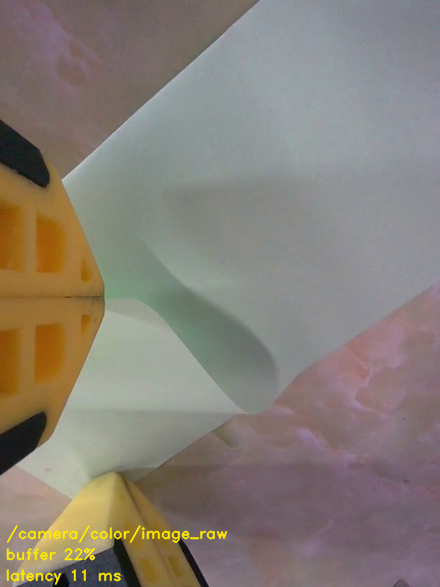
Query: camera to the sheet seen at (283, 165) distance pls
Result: 4 inches
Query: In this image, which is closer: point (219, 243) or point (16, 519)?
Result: point (219, 243)
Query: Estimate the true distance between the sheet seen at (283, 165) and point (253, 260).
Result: 1 inch
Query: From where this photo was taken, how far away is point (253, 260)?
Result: 4 inches
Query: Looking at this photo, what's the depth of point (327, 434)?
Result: 6 inches
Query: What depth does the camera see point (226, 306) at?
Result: 5 inches
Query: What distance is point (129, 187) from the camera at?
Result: 4 inches
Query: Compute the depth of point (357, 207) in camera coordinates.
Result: 4 inches
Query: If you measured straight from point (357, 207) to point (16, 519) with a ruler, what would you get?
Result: 7 inches
